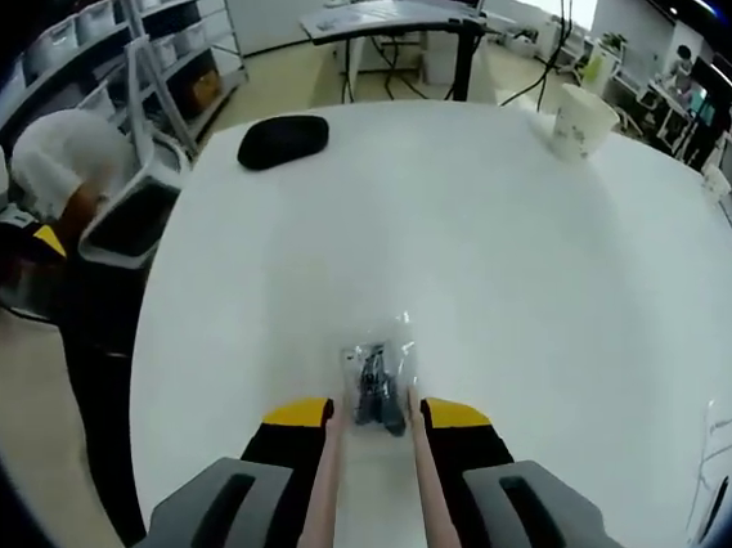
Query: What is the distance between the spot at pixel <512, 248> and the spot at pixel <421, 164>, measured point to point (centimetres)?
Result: 11.4
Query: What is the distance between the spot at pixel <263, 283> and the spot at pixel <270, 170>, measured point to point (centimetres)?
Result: 12.8
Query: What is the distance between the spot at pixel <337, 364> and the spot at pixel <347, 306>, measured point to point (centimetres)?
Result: 3.9
